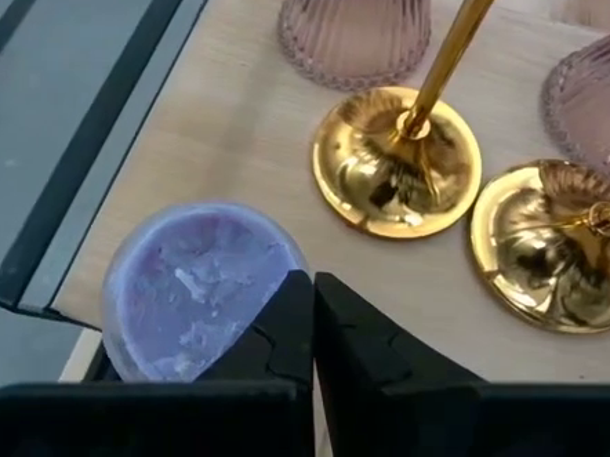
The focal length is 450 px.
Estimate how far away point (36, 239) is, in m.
0.14
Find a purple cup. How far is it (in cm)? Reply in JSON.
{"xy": [204, 261], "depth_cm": 11.3}
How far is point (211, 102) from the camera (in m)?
0.20
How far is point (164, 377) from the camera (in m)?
0.10
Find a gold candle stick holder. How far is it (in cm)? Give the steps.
Location: (561, 231)
Edges: (585, 332), (591, 170)
Apparent size = √((591 − 585)² + (332 − 170)²) = 162 px
True size ≈ 6.3 cm
Depth = focal length × true size / apparent size = 450 × 6.3 / 162 = 17.5 cm
